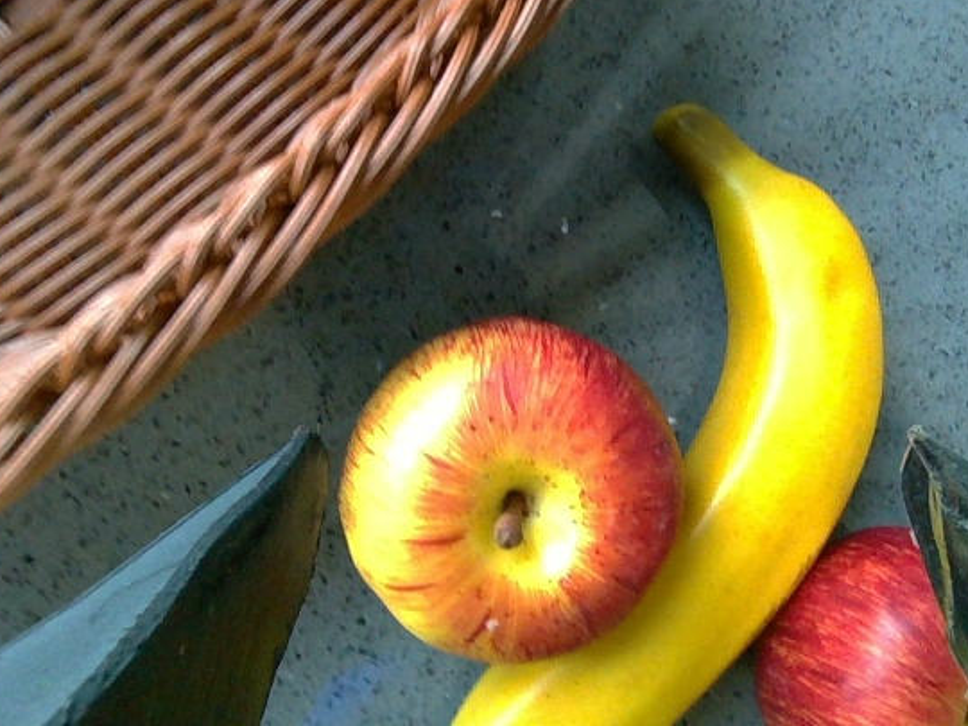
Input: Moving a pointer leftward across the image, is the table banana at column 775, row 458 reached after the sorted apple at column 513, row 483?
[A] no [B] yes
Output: A
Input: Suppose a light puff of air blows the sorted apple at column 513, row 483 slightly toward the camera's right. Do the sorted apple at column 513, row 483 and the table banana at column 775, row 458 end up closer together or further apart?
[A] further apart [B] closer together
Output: B
